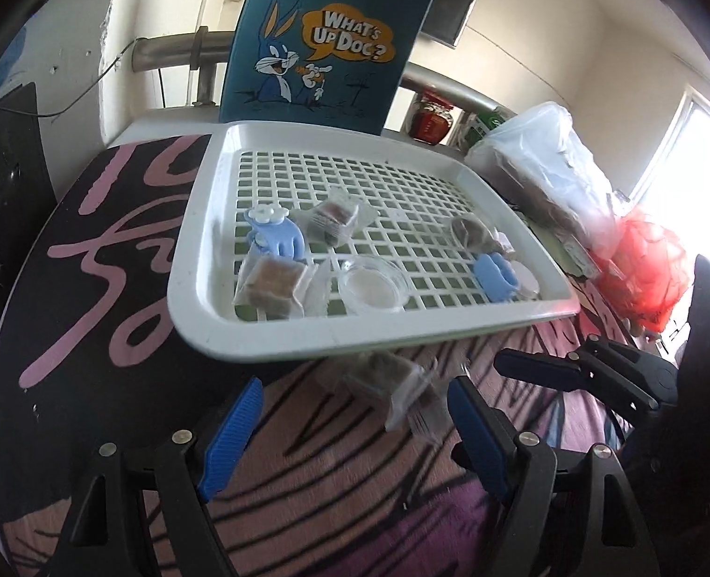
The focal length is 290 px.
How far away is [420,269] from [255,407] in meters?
0.141

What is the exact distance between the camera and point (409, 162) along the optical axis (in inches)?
12.68

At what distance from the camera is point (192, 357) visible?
0.121m

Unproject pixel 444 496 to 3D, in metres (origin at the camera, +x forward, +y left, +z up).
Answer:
(0.109, -0.045, -0.102)

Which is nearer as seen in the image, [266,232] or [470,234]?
[266,232]

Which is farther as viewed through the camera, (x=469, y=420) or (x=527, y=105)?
(x=527, y=105)

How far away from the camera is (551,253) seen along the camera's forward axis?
336 millimetres

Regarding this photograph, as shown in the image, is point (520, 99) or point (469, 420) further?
point (520, 99)

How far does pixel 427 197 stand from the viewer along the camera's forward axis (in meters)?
0.284

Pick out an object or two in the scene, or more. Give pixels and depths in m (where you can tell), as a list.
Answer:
- white plastic tray [305,334]: 0.108 m
- round clear dish [374,287]
- soft patterned blanket [333,493]: 0.100 m

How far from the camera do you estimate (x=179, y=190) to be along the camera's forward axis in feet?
0.643

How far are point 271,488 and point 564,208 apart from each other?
51.6 centimetres

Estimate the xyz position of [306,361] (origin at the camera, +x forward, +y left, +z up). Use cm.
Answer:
(14.0, 2.5, -3.7)

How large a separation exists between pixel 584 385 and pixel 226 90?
1.557ft

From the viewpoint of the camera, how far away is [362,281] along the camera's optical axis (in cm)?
17.0

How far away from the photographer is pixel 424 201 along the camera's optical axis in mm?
275

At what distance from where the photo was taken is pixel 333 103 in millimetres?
364

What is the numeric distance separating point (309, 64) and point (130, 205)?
309mm
